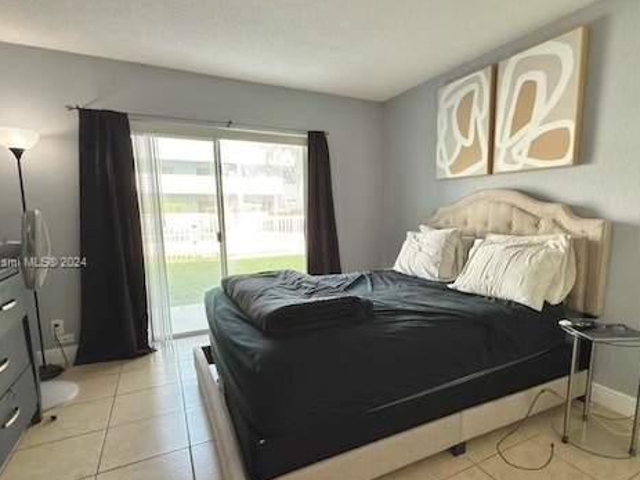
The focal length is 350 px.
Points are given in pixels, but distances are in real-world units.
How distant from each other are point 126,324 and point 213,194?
136cm

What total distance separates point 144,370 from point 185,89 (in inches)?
93.4

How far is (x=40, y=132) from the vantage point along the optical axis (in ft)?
9.61

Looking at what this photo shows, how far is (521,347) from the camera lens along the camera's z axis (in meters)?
1.74

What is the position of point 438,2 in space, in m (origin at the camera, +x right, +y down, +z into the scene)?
(0.71, -1.39, 2.11)

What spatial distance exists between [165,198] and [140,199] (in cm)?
20

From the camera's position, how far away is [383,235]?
13.7 feet

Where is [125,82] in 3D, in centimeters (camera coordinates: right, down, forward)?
(-155, -126, 310)

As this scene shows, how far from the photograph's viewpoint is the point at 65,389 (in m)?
2.52

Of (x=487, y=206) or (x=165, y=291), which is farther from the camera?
(x=165, y=291)

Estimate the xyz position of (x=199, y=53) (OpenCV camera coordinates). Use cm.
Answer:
(-89, -141, 288)

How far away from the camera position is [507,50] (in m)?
2.54

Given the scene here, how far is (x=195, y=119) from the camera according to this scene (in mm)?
3302

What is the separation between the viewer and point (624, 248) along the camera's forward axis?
1.88 metres

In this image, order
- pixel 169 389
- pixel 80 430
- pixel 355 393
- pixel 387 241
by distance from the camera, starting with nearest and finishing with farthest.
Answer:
pixel 355 393 → pixel 80 430 → pixel 169 389 → pixel 387 241

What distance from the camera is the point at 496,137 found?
101 inches

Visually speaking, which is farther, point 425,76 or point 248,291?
point 425,76

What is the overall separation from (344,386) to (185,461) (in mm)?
1012

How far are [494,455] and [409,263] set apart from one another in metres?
1.52

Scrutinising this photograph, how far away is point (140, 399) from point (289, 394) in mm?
1641

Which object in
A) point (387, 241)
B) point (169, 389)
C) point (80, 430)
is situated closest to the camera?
point (80, 430)

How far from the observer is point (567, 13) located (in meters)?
2.15

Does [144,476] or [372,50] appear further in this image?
[372,50]
